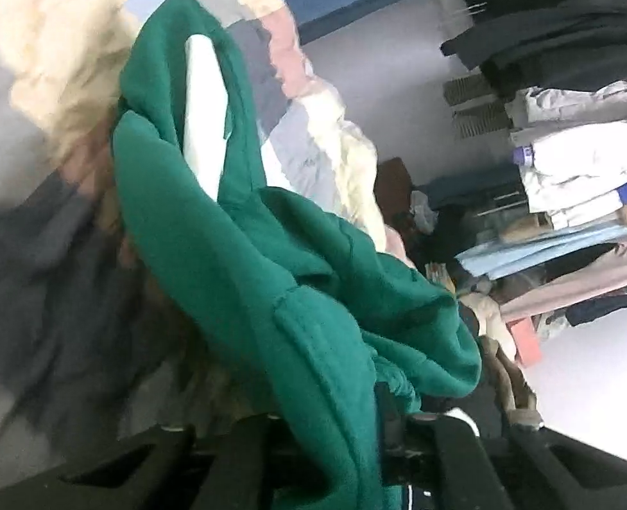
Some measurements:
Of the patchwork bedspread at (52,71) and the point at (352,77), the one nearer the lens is the patchwork bedspread at (52,71).
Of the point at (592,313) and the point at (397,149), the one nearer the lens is the point at (592,313).
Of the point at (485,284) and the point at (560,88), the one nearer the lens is the point at (560,88).
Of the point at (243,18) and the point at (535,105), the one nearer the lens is the point at (243,18).
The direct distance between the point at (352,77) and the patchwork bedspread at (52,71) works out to 8.4 ft.
